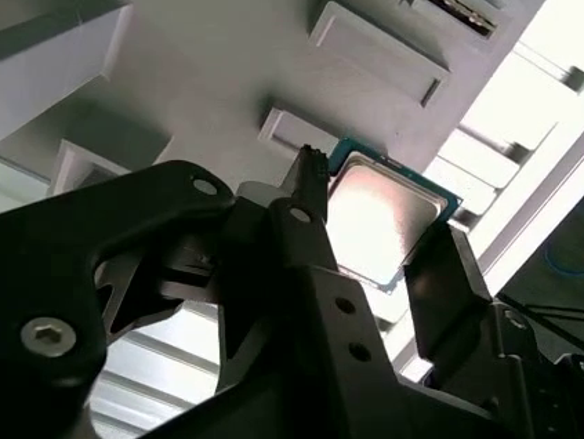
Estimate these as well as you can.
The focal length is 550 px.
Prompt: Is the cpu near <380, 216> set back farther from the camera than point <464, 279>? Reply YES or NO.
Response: YES

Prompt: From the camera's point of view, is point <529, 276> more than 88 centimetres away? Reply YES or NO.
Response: YES

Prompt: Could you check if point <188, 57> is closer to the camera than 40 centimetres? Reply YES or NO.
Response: YES

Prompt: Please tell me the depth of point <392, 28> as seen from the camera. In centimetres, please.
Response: It's roughly 22 centimetres from the lens.

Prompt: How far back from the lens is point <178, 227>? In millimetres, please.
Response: About 104 millimetres from the camera.

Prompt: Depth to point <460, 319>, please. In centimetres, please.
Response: Close to 13 centimetres.

